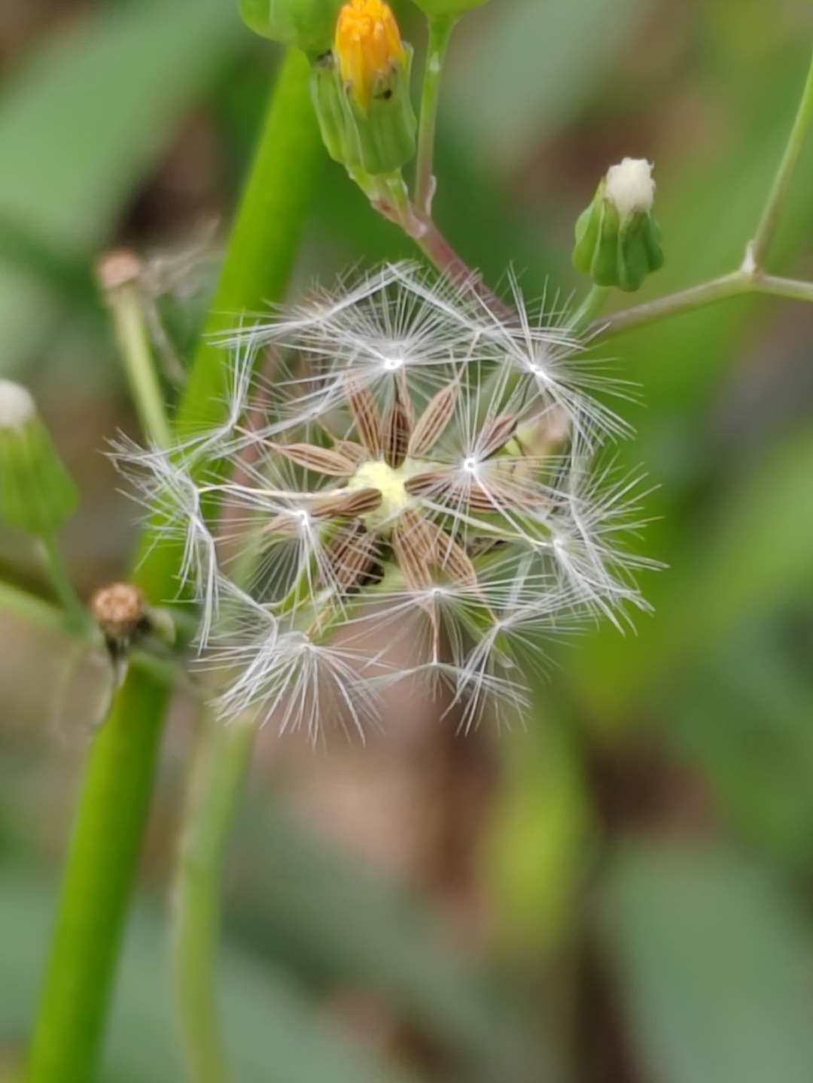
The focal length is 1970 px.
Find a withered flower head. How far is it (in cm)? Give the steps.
Pixel: (394, 502)
Edges: (199, 598), (607, 386)
Size in pixels = sqrt((607 - 199)^2 + (598 - 386)^2) = 460 px
Physical size: about 1.3 cm
Distance = focal length * physical size / size in pixels = 1970 * 1.3 / 460 = 5.6 cm
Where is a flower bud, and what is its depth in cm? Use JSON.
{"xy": [620, 230], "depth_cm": 5.3}
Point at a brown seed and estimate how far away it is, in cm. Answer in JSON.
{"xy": [318, 459], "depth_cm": 5.5}
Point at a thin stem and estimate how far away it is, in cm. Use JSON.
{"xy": [430, 110], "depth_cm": 5.3}
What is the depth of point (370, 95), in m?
0.052
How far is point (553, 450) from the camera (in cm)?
5.5
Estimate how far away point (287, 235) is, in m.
0.057
